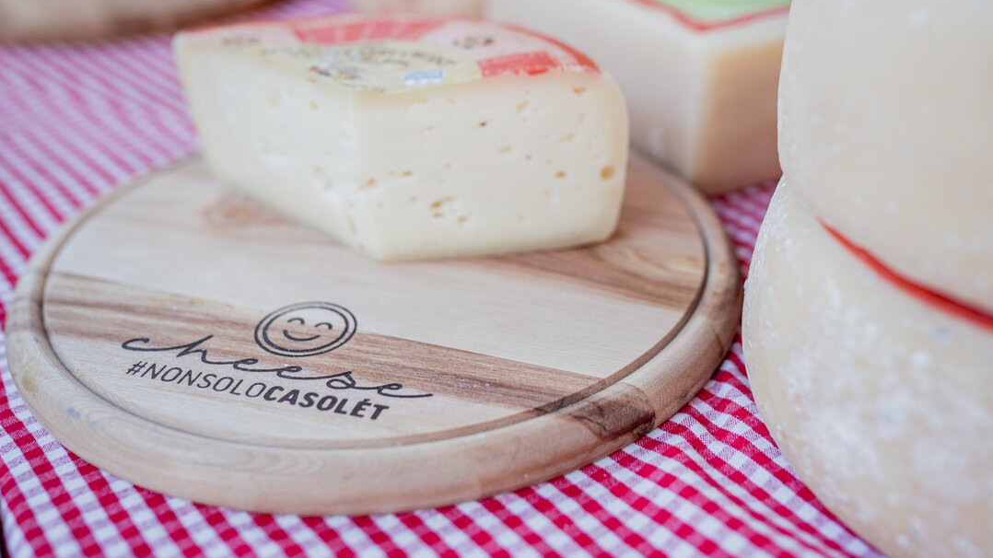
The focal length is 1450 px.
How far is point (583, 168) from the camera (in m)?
0.525
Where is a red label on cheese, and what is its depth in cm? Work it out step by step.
Location: (403, 49)
Edge pixels: (200, 31), (596, 66)
Size in the image = √((596 - 200)² + (66 - 31)²) = 398 px
Actual size ≈ 14.8 cm
Depth = focal length × actual size / size in the image = 1450 × 14.8 / 398 = 53.9 cm
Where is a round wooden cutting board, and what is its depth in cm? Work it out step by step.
Location: (356, 351)
Edge pixels: (12, 356), (729, 344)
Size in the image = √((729 - 12)² + (356 - 344)²) = 717 px
Actual size ≈ 23.5 cm
Depth = focal length × actual size / size in the image = 1450 × 23.5 / 717 = 47.5 cm
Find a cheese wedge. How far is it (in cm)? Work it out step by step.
Location: (411, 133)
Edge pixels: (187, 91), (625, 167)
Size in the image = √((625 - 187)² + (167 - 91)²) = 445 px
Actual size ≈ 16.0 cm
Depth = focal length × actual size / size in the image = 1450 × 16.0 / 445 = 52.1 cm
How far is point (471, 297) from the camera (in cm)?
50.2
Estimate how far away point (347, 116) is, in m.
0.502
